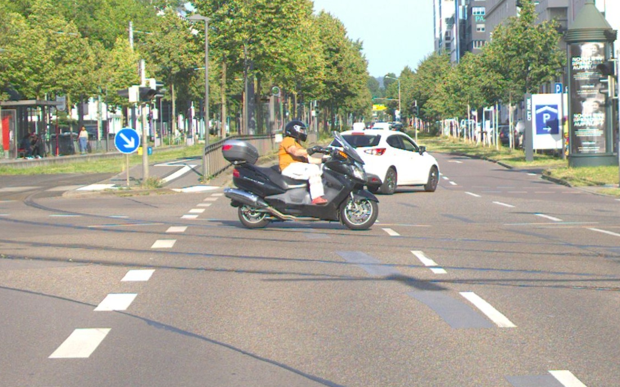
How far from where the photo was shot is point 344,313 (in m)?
14.9

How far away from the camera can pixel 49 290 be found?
17.3m

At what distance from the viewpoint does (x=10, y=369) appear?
11816 mm

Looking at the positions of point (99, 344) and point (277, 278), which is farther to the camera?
point (277, 278)

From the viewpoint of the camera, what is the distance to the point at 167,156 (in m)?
49.1

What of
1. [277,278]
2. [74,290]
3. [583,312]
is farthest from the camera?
[277,278]

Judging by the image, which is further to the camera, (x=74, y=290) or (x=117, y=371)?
(x=74, y=290)

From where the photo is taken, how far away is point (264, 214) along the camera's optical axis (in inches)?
1089

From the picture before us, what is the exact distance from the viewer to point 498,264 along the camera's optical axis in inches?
774

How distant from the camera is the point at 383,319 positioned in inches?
566

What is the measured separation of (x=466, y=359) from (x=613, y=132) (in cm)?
4803

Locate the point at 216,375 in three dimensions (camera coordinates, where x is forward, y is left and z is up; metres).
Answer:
(11.45, 0.56, -1.07)

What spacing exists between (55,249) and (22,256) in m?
1.17

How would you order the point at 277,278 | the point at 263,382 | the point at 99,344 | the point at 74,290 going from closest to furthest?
the point at 263,382 → the point at 99,344 → the point at 74,290 → the point at 277,278

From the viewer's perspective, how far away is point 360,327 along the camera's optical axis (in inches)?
544

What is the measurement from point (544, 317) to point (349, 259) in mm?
6635

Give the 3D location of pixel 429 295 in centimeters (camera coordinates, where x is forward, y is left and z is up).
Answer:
(1645, -102, -87)

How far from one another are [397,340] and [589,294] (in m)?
3.52

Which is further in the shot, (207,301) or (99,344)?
(207,301)

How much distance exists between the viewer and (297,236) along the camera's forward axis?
25.2m

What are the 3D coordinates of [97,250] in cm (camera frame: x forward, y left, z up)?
(2318, 254, -68)

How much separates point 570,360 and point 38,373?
10.7 ft

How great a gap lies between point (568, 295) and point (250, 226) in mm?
12283
